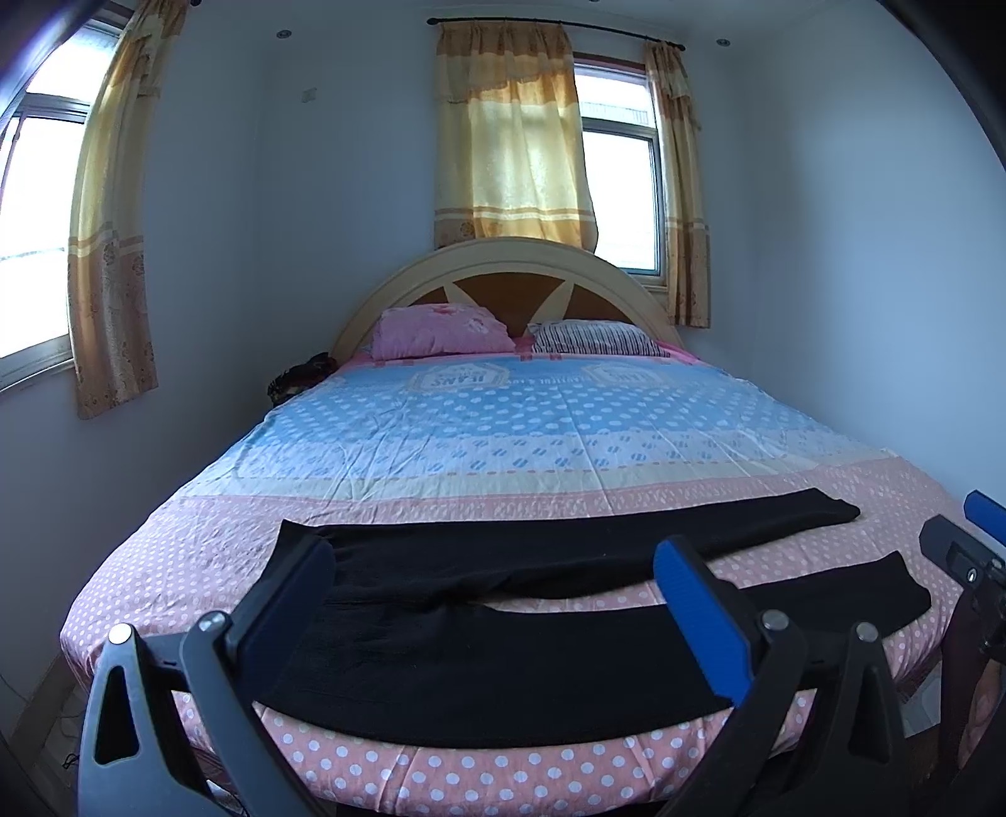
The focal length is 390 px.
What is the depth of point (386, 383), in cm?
123.2
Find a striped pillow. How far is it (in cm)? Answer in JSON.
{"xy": [557, 335], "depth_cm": 168.9}
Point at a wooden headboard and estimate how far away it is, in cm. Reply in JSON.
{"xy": [525, 282], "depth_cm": 187.7}
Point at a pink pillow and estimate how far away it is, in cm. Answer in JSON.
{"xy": [424, 330], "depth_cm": 154.8}
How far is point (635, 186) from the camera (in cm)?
181.5
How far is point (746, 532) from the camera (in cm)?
41.1
